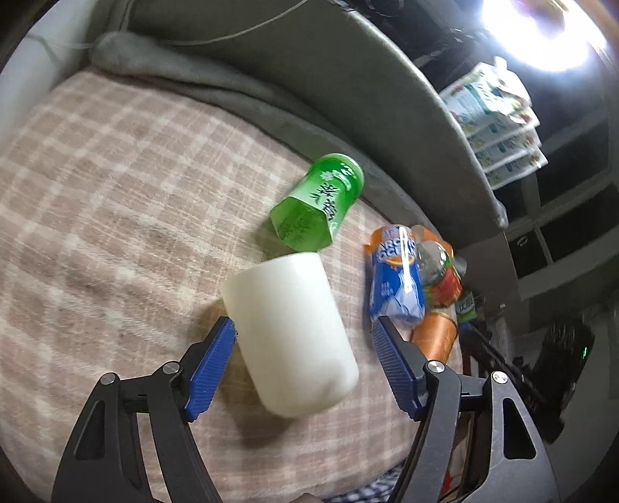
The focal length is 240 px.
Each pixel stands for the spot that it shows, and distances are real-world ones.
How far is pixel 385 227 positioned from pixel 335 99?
0.187 meters

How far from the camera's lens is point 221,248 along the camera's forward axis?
0.187 meters

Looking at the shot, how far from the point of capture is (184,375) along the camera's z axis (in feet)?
0.225

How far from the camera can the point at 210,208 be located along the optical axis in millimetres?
192

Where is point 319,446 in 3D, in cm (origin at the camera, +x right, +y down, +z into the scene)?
(1.4, 17.2, 16.7)

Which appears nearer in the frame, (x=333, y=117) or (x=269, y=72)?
(x=269, y=72)

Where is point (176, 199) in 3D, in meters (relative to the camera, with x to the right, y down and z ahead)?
(-0.105, -0.048, 0.173)

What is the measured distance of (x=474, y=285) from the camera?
69.6 centimetres

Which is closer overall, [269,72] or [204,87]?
[204,87]

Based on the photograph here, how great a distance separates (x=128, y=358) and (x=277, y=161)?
0.255m

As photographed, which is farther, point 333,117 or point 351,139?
point 351,139

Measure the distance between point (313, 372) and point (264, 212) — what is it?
0.161m

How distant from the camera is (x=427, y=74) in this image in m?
0.323

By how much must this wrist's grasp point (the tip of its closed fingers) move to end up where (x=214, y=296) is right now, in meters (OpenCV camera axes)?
(-0.068, -0.006, 0.039)

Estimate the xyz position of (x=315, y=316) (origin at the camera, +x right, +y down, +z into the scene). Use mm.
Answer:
(6, 33, 132)

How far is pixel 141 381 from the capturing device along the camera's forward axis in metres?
0.062

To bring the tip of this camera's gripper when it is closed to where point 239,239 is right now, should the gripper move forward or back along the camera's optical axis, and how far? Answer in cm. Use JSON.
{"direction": "forward", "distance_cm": 7.2}

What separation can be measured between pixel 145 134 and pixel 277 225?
0.532ft

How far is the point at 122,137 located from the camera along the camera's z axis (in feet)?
0.492

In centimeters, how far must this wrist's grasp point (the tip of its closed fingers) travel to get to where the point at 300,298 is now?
1.2

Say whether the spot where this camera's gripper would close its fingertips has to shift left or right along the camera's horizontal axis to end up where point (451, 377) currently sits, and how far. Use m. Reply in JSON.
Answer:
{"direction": "right", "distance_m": 0.051}

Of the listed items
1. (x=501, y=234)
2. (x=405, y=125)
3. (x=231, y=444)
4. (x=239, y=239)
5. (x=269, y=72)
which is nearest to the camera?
(x=231, y=444)

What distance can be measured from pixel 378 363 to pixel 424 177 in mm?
311

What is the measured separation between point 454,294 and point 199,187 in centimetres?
37.8

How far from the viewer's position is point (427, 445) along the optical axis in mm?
41

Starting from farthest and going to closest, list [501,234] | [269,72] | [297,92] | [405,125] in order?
[501,234] → [405,125] → [297,92] → [269,72]

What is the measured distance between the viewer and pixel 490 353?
5.15 inches
